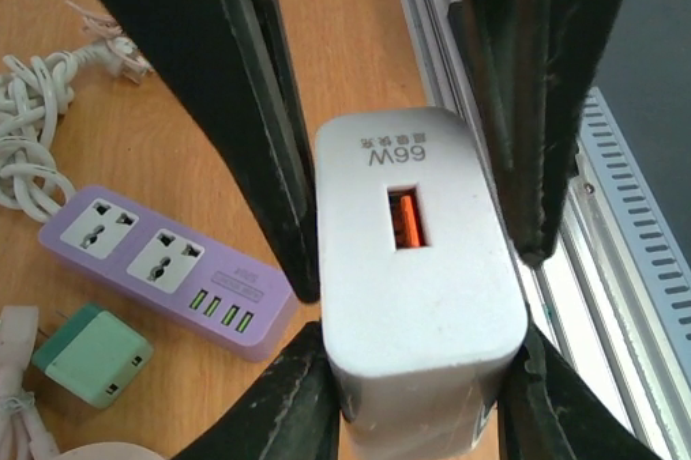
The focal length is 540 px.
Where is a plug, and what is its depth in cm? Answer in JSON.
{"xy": [96, 354], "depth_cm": 29.0}
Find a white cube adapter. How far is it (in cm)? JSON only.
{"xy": [423, 302], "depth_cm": 7.7}
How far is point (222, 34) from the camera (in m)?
0.074
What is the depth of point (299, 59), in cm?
47.8
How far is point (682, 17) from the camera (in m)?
0.581
